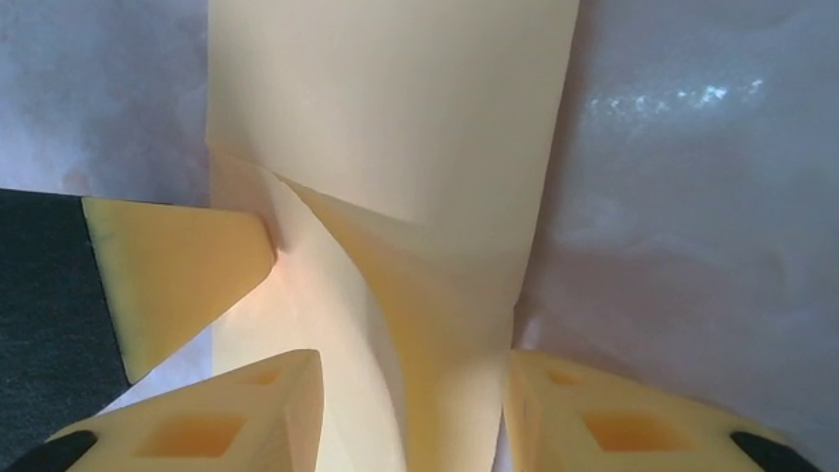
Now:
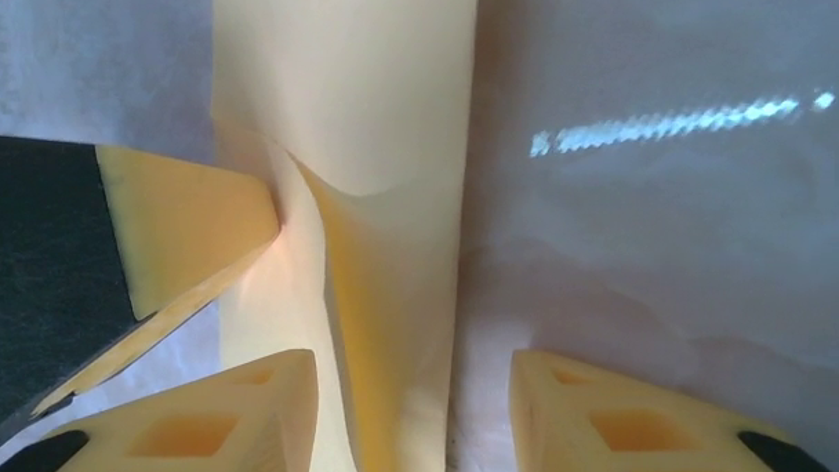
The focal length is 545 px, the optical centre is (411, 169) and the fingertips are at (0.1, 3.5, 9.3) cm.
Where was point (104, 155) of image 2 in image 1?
[91, 208]
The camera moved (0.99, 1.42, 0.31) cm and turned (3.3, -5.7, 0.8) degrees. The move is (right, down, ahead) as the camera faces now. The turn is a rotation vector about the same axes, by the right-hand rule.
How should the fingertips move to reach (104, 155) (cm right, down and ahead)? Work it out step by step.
In image 1: (91, 208)
Lens distortion: small
With the camera's turn undone = (91, 208) rotated by (-3.3, 5.7, -0.8) degrees = (159, 241)
Shift in y = 241 - 155 = 86 px
Pixels from centre = 241 - 169 = 72 px
Depth = (focal length * move down - pixels from centre * move ahead) / shift = (545 * 1.42 - 72 * 0.31) / 86 = (773.9 - 22.32) / 86 = 751.58 / 86 = 8.7 cm
Right of the camera = (x - centre x) * depth / focal length = (104 - 411) * 8.7 / 545 = -4.9 cm
Down from the camera = (y - centre y) * depth / focal length = (155 - 169) * 8.7 / 545 = -0.2 cm
Offset = (right, down, depth) - fingertips = (-4.9, -0.2, 8.7) - (0.1, 3.5, 9.3) = (-5.0, -3.7, -0.6) cm
If I closed now, would that point be between the fingertips? no
